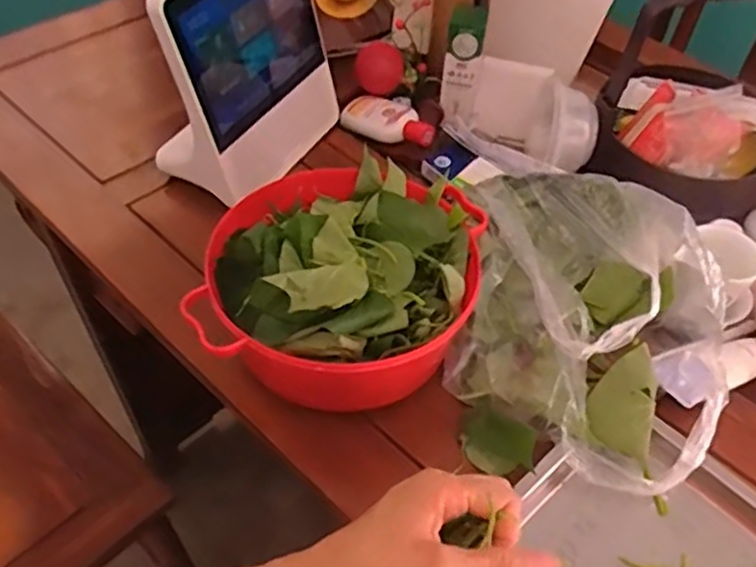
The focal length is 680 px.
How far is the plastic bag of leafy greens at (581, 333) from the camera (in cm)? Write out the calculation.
Endpoints: (599, 175), (599, 485)
Physical size ~ 25.6 cm
Apparent size = 485 - 175 = 310 px
Depth = focal length * physical size / apparent size = 680 * 25.6 / 310 = 56.2 cm
